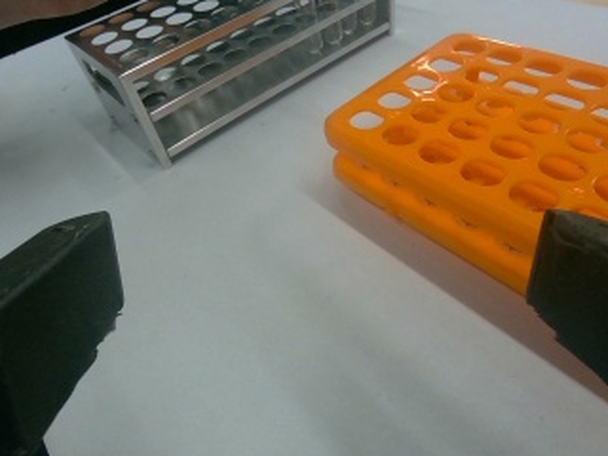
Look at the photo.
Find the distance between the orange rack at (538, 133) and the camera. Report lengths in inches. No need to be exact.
About 8 in from the camera.
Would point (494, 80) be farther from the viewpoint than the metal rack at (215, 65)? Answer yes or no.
no
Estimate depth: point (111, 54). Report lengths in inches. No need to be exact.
Maybe 10 in.
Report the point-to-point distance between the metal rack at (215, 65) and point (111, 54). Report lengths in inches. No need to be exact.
Around 3 in.
